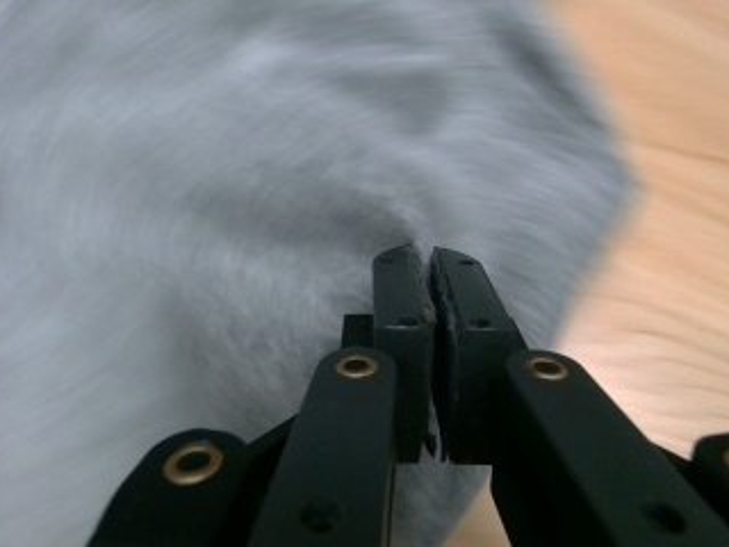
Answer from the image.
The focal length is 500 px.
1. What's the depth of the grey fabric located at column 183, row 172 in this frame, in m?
~0.12 metres.
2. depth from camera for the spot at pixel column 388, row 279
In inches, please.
~4 inches.
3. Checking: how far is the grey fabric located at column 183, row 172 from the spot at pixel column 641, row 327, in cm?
~12 centimetres.
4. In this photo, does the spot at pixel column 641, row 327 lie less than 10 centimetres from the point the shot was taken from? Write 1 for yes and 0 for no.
0
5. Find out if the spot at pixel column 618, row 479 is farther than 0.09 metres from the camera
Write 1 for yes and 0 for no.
0
